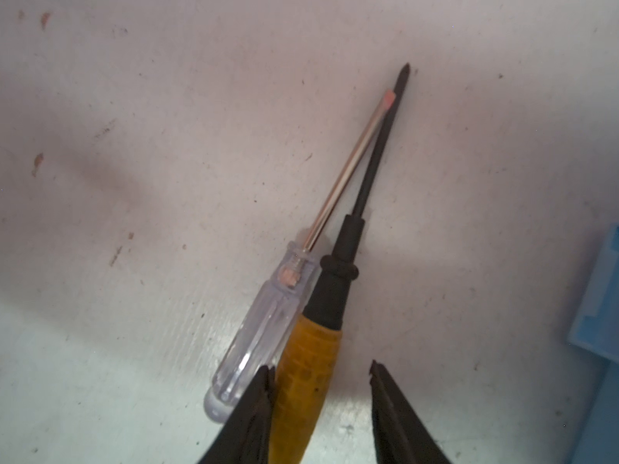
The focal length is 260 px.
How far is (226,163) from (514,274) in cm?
13.4

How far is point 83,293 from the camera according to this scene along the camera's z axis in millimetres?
123

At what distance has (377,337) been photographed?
0.113 m

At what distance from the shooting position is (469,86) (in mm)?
110

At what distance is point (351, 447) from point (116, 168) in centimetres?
15.9

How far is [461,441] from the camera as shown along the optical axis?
10.9 centimetres

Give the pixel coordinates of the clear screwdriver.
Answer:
(260, 317)

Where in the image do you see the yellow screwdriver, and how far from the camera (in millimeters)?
[310,345], 96 millimeters

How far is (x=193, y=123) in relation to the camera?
12.0 cm

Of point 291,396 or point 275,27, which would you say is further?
point 275,27

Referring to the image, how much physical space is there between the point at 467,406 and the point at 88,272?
0.179 m

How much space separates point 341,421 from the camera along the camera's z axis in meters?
0.114

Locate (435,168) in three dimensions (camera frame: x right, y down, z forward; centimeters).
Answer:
(5.5, -2.6, 11.1)

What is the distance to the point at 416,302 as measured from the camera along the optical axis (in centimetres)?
11.1

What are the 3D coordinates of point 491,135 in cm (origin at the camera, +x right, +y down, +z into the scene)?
(7.9, -3.9, 10.9)

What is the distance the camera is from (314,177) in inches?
4.54

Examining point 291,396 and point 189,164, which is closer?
point 291,396

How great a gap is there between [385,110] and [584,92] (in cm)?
8.5
